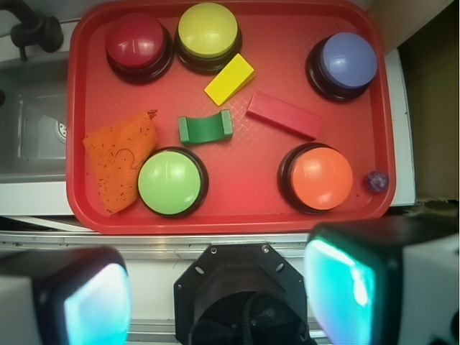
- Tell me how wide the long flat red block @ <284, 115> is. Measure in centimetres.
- Best guess: 3.1 cm.
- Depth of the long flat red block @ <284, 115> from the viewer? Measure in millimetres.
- Depth: 283 mm.
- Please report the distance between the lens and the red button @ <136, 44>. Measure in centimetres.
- Depth: 26.9 cm.
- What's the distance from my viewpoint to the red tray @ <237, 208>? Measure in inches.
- It's roughly 11.7 in from the lens.
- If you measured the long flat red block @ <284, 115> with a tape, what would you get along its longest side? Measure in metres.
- Roughly 0.089 m at its longest.
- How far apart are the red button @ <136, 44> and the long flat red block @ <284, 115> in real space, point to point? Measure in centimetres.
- 19.4 cm
